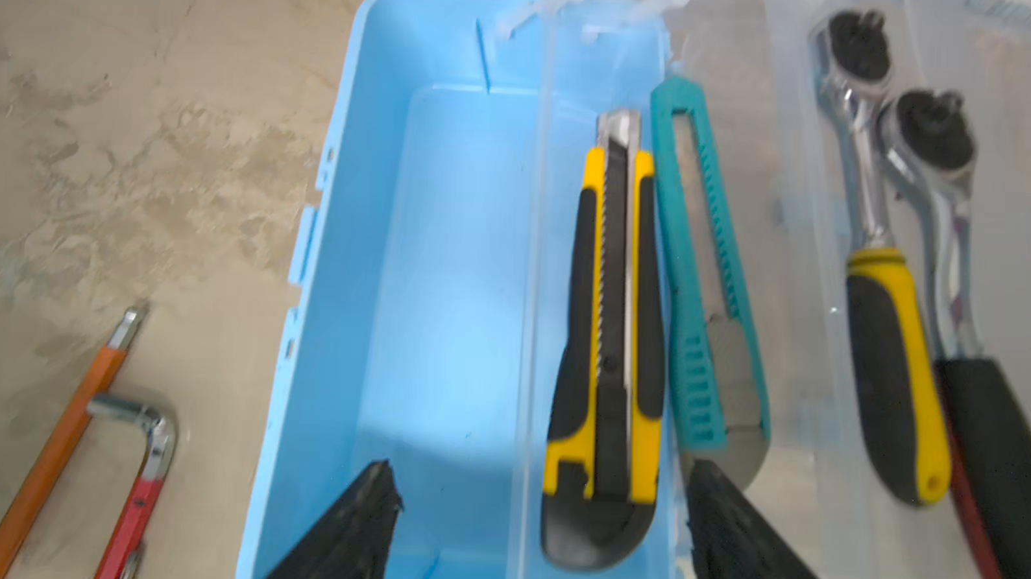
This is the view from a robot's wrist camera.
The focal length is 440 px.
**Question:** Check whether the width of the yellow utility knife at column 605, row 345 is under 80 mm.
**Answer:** Yes.

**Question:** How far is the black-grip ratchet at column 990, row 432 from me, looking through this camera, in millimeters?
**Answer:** It's roughly 118 mm from the lens.

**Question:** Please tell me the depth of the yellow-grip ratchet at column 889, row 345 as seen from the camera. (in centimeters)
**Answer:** Around 12.4 cm.

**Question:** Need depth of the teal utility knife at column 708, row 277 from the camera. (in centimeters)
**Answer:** Around 17.0 cm.

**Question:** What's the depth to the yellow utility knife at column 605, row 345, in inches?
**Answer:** About 6.3 in.

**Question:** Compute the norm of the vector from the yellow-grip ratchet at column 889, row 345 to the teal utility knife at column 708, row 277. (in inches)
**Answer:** Roughly 2.3 in.

